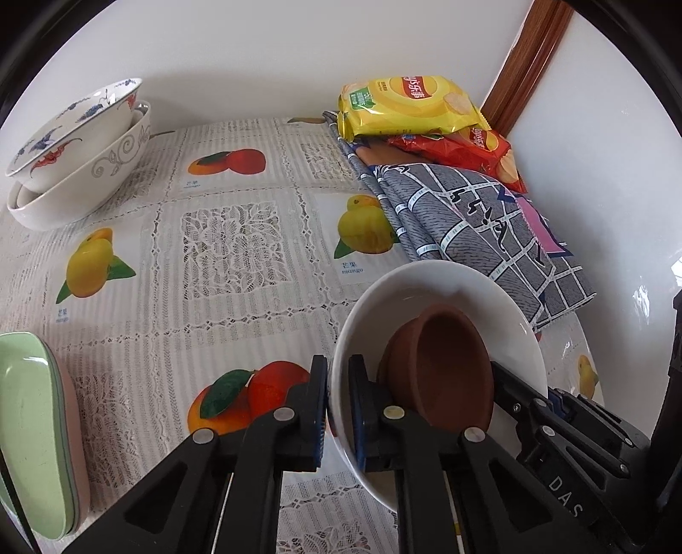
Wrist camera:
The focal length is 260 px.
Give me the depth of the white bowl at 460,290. I'd say 13.1 centimetres.
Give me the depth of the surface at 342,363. I'd say 9.5 centimetres.
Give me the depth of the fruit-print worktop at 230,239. I'd say 18.7 centimetres.
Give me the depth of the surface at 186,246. I'd say 17.5 centimetres.
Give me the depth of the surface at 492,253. I'd say 16.0 centimetres.
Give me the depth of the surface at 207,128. I'd say 26.4 centimetres.
